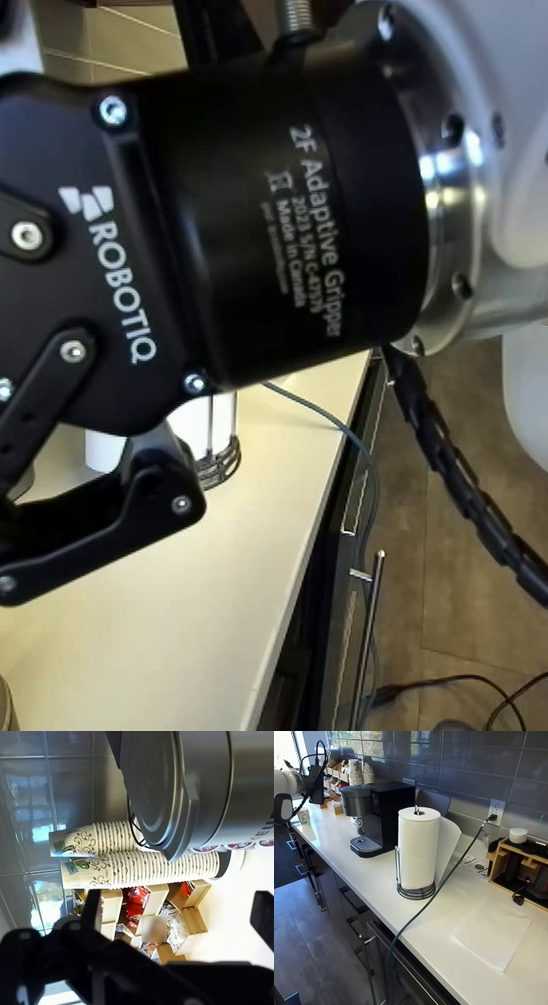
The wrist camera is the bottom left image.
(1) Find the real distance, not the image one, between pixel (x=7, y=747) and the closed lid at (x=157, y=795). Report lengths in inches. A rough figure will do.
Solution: 20 inches
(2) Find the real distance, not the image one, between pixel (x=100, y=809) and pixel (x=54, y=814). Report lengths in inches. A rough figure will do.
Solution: 5 inches
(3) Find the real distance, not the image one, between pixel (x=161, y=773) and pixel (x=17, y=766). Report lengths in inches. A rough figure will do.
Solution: 21 inches
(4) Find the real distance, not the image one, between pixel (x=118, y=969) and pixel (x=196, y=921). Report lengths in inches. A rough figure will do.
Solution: 33 inches
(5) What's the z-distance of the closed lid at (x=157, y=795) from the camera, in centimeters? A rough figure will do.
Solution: 21 centimeters
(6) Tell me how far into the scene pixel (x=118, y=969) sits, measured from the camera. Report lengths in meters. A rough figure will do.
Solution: 0.08 meters
